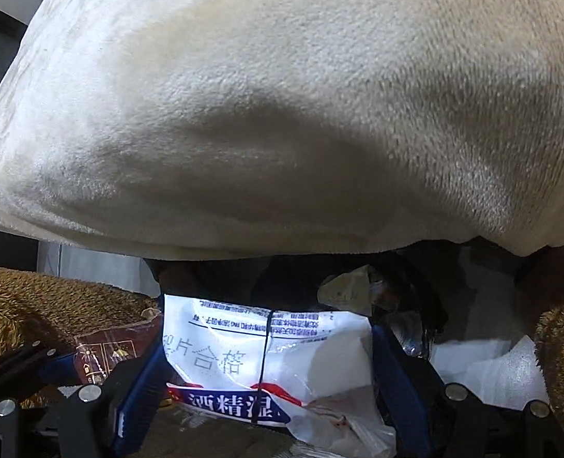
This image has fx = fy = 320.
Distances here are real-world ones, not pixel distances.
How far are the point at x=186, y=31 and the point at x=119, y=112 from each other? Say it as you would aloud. Thirty-seven millimetres.
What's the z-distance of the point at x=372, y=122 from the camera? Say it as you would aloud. Seventy-five millimetres.
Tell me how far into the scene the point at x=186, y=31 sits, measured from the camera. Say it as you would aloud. Eighty-one millimetres.
